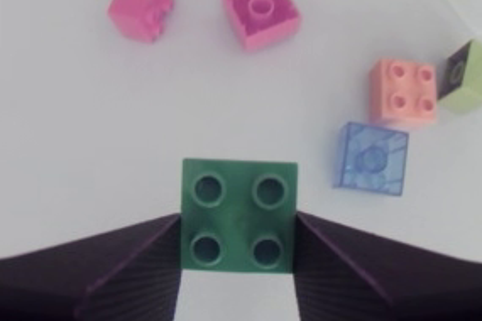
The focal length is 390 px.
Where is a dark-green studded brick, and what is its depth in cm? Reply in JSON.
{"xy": [239, 208], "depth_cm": 9.6}
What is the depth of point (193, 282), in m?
0.183
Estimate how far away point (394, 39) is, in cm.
20.8
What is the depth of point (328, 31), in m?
0.210
